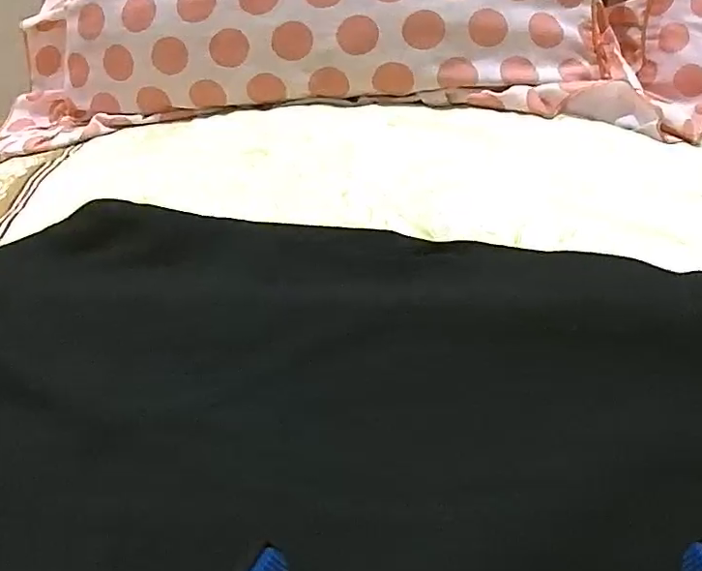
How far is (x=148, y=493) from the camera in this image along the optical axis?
14.4 centimetres

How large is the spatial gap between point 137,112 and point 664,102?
1.294 ft

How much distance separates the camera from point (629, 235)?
0.832 feet

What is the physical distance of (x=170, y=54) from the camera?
0.40 m

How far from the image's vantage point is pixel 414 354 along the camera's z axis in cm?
18.1

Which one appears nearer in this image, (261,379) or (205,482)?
(205,482)

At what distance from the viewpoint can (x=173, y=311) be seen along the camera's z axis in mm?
195

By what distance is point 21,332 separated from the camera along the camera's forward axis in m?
0.19

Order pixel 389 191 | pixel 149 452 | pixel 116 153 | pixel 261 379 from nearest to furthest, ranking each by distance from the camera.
pixel 149 452, pixel 261 379, pixel 389 191, pixel 116 153

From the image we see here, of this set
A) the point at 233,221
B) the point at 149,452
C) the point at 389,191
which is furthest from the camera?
the point at 389,191

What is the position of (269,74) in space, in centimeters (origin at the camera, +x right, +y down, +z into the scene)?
(-6.2, -14.9, 40.1)

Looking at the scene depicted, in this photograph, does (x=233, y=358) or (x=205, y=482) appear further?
(x=233, y=358)

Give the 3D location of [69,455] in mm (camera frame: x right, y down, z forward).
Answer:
(-84, 44, 154)

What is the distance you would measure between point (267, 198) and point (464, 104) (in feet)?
0.62

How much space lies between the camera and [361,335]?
0.19 metres

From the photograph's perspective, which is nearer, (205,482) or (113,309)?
(205,482)

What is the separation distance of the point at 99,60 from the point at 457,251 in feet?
1.13

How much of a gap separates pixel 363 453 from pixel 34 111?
1.548 feet

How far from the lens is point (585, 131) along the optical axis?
1.210 feet

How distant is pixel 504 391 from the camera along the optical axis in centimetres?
16.5

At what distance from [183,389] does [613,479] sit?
12.6 centimetres

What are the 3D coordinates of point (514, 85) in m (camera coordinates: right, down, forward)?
(0.109, -0.146, 0.400)

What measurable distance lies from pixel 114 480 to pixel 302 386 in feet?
0.20
